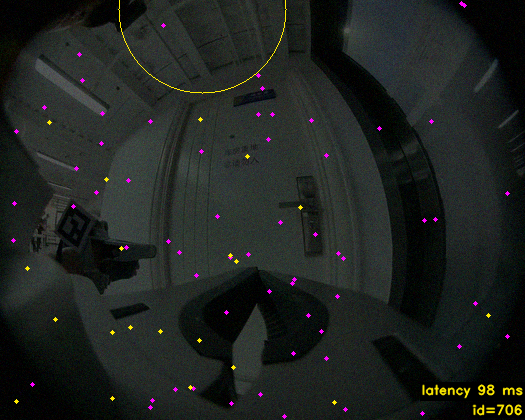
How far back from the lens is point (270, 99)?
26.5 inches
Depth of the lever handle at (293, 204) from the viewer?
17.6 inches
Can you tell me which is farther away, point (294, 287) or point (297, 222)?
point (297, 222)
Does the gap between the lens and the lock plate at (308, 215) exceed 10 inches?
yes
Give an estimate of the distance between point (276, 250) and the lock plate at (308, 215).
7.7 inches
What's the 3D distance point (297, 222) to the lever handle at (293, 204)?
3.7 inches
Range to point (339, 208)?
17.1 inches
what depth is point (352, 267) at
14.6 inches
